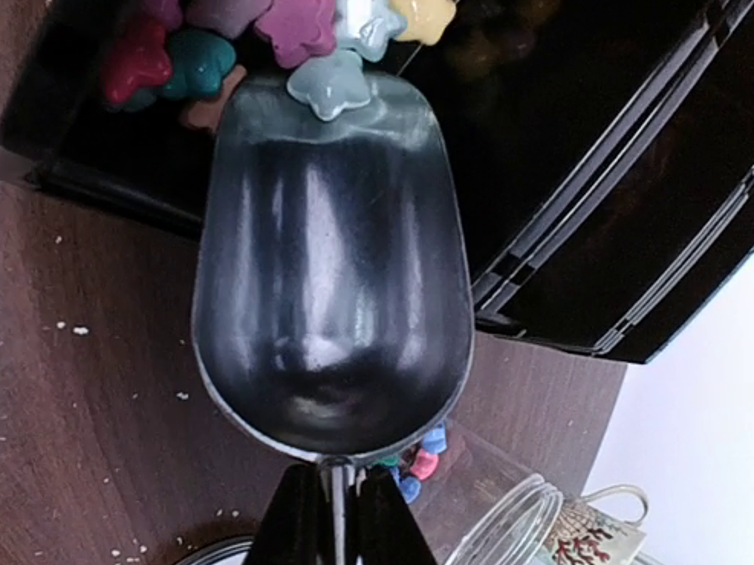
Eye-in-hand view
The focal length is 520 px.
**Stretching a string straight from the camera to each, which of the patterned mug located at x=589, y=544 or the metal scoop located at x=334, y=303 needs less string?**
the metal scoop

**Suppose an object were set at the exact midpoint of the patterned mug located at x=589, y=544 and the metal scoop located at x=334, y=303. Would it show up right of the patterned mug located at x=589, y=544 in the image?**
no

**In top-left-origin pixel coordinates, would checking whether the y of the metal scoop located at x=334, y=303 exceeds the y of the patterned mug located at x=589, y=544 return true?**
no

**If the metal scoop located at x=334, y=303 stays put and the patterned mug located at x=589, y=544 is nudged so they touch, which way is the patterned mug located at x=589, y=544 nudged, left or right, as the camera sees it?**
left

